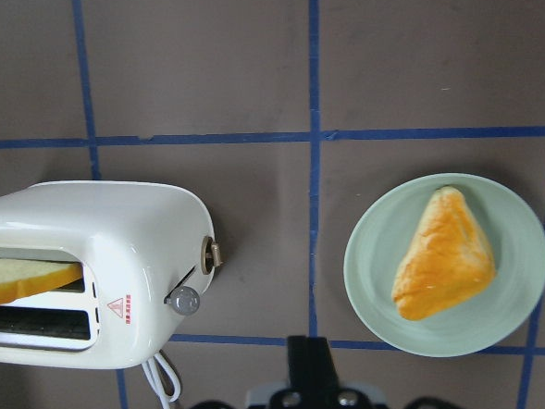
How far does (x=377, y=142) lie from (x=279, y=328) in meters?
0.239

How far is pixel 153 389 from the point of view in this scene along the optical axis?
547 mm

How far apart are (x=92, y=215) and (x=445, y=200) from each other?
0.321m

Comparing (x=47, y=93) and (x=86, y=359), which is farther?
(x=47, y=93)

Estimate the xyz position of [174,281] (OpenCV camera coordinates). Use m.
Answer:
(-0.082, 0.065, 0.360)

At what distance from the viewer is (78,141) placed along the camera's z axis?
1.562 feet

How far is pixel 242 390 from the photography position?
1.737 feet

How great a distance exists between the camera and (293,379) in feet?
0.414

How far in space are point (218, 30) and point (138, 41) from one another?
0.280 feet

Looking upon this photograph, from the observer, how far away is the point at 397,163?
17.15 inches

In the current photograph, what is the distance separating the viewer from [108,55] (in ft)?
1.470

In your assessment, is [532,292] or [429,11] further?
[532,292]

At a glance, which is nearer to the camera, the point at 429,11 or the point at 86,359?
the point at 86,359

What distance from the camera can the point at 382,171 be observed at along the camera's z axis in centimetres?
44.0

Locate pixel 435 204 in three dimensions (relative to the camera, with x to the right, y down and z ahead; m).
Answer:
(0.161, 0.000, 0.421)

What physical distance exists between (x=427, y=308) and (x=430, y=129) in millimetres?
181

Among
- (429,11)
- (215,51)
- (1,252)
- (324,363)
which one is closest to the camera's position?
(324,363)

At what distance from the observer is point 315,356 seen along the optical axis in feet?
0.456

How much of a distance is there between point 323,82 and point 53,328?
336 mm

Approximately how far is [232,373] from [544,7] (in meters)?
0.506

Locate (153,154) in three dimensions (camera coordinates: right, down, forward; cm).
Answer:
(-13.0, -5.4, 46.8)

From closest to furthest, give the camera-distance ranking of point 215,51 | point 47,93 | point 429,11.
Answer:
point 429,11, point 215,51, point 47,93

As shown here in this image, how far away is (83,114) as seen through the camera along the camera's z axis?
1.534 feet
